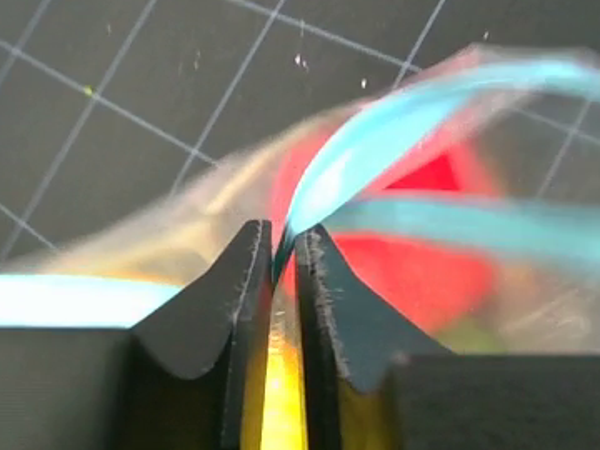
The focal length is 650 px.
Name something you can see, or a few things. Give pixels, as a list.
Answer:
- teal zipper strip (509, 220)

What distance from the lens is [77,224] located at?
0.461m

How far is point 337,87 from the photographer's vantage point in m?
0.404

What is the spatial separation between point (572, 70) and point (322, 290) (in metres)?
0.307

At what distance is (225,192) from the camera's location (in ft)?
1.364

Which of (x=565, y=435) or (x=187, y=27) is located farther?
(x=187, y=27)

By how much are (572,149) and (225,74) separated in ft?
0.740

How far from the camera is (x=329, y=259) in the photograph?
0.116m

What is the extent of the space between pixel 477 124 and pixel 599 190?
0.236ft

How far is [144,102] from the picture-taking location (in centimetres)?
46.0

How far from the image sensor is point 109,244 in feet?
1.445

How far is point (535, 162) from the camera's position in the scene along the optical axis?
0.348 metres

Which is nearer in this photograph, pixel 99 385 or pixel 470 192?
pixel 99 385

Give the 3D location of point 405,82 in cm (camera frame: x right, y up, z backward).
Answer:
(6.4, 8.6, -38.8)

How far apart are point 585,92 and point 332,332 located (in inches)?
12.46

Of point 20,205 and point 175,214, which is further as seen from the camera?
point 20,205

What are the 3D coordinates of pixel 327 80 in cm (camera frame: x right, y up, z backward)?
(1.7, 9.2, -40.8)

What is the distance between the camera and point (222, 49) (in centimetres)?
44.4
